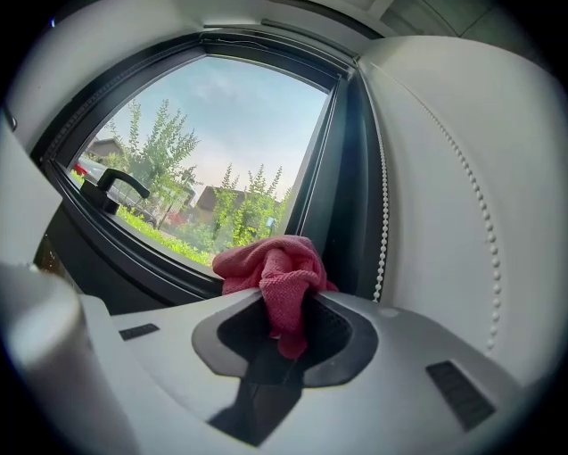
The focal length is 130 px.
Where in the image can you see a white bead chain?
[384,223]

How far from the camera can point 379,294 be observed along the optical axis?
9.5 cm

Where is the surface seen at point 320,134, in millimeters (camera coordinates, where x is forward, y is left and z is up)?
(224, -71, 181)

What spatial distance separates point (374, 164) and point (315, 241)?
0.122 metres

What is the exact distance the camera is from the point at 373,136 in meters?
0.157

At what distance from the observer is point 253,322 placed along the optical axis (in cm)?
7.6

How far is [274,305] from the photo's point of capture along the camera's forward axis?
83 millimetres

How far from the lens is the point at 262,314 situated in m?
0.083

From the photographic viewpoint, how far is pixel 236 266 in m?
0.122

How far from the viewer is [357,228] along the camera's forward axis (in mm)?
122

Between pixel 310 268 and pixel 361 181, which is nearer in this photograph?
pixel 310 268

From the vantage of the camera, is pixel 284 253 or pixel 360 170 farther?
pixel 360 170

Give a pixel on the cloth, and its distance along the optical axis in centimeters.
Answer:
(270, 261), 10.3 centimeters

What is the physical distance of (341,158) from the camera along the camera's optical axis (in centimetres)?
17.6

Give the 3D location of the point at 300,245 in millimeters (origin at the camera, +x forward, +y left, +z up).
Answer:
(114, -14, -16)

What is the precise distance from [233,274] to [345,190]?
15.6 cm

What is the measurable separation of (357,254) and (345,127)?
23.6 cm

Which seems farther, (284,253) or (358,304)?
(284,253)

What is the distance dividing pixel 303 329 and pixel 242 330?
1.95 inches
